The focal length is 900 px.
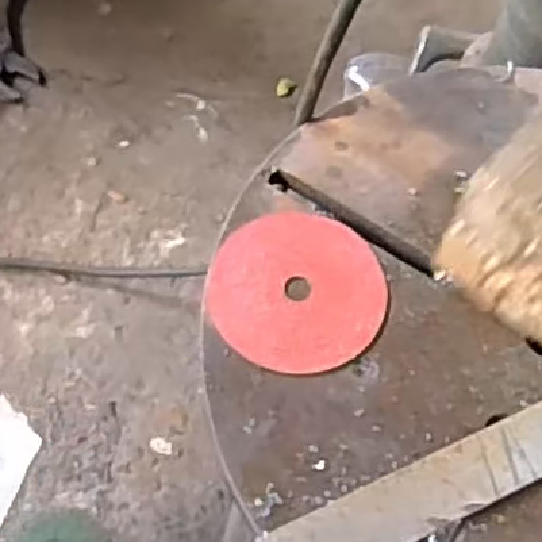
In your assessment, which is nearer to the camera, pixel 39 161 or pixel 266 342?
pixel 266 342

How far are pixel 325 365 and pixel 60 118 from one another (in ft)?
2.181

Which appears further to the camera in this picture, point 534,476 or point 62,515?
point 62,515

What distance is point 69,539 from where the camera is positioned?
0.753 metres

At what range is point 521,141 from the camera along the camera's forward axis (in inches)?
18.18

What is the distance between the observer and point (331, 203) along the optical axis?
558mm

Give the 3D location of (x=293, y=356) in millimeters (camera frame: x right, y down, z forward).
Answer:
(13, 47, 506)

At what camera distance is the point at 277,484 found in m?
0.474

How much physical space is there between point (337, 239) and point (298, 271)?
0.031 metres

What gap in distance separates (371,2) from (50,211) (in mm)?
503

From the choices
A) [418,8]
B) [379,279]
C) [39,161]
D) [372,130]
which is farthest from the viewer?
[418,8]

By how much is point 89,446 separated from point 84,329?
127 millimetres

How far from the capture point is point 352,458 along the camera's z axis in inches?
19.01

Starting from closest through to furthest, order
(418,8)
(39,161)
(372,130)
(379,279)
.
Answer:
(379,279), (372,130), (39,161), (418,8)

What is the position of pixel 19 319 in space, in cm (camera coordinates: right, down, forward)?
(-26.2, 5.0, 94.9)

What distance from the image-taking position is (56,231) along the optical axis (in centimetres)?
100.4

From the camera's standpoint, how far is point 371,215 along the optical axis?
555 millimetres

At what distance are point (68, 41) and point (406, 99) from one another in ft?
2.108

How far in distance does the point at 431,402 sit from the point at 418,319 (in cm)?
4.9

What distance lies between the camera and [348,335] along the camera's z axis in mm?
513

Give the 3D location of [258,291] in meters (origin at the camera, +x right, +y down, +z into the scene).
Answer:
(-0.007, 0.011, 0.522)

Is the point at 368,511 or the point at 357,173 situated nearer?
the point at 368,511

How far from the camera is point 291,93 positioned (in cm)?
110.2
